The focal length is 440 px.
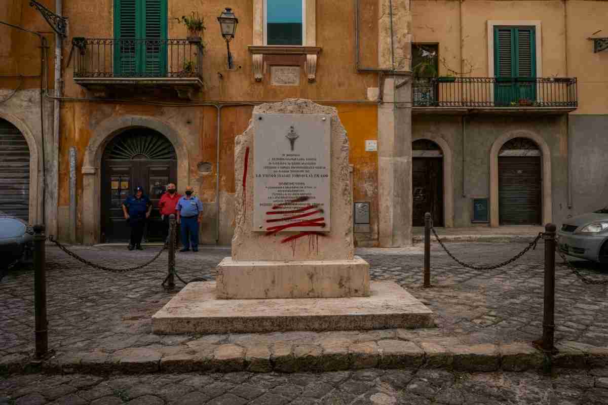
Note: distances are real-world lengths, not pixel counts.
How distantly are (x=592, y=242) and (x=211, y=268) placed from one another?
659 centimetres

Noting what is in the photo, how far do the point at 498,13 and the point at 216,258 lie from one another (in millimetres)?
13136

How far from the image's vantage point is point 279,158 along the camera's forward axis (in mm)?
4871

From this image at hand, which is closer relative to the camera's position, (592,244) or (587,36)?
(592,244)

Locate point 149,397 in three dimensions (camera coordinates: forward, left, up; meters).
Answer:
(2.98, 1.05, -1.34)

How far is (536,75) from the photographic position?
15.3 metres

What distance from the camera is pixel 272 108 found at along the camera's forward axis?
4.92 m

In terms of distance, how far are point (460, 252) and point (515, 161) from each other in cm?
718

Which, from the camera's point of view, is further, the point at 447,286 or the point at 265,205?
the point at 447,286

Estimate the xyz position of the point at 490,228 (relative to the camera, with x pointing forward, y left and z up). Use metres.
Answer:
(14.97, -6.41, -0.90)

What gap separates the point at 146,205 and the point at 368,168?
19.1 ft

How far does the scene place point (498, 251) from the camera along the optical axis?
10.4 metres

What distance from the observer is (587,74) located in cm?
1530

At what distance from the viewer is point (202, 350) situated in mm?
3580

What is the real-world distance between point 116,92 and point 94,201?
2942mm

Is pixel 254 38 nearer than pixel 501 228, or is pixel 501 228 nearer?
pixel 254 38

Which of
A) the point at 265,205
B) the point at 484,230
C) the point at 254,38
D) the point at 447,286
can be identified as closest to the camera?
the point at 265,205

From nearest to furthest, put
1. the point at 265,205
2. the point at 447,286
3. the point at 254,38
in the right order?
the point at 265,205 < the point at 447,286 < the point at 254,38

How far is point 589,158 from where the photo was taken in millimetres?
15312

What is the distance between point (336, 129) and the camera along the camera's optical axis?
502 cm

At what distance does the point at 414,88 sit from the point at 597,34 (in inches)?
266

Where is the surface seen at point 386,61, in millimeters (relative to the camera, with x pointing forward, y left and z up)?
(11602, -2189, 3766)

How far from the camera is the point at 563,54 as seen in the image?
1523 cm
